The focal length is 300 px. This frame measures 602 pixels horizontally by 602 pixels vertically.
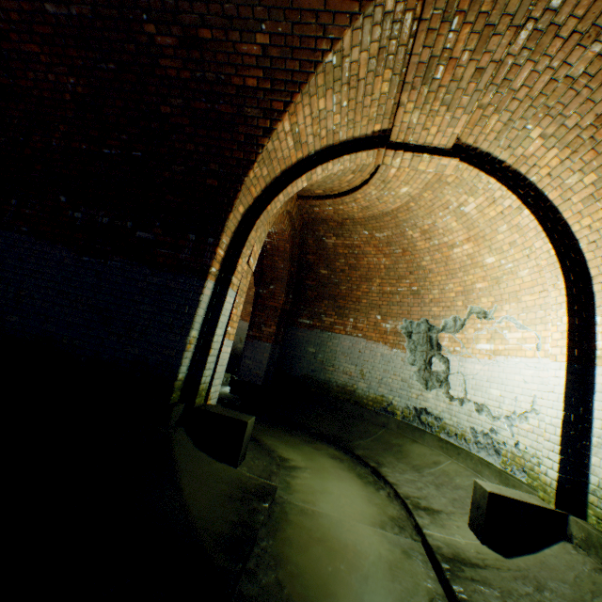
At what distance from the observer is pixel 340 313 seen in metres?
8.28

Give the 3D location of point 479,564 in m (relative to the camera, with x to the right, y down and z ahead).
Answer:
(1.68, 2.49, 2.84)

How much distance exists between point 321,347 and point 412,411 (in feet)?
9.22

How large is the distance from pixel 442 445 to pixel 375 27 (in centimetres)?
619

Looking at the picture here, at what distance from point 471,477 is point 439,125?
4.98 meters

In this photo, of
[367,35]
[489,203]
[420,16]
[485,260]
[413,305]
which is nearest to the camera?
[420,16]

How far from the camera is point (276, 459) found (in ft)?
14.0

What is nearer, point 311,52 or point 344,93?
point 311,52

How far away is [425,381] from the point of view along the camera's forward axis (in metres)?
6.44

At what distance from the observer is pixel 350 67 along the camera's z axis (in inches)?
124

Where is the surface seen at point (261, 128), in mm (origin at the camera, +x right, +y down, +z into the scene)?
(-469, -2026, 3533)

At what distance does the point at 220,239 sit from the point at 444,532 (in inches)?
169

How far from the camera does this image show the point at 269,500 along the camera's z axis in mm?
3121

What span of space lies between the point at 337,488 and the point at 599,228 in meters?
4.40

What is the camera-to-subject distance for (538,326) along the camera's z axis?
14.0ft

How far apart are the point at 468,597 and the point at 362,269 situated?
6.27m

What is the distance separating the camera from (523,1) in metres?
2.37

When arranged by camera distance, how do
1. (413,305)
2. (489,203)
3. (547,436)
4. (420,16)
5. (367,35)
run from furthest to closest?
(413,305), (489,203), (547,436), (367,35), (420,16)

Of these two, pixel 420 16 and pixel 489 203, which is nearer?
pixel 420 16

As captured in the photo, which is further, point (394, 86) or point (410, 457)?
point (410, 457)

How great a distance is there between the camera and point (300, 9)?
9.08ft

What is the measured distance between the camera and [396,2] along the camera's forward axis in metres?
2.62

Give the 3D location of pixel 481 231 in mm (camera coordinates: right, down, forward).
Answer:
(2999, -1151, 5012)
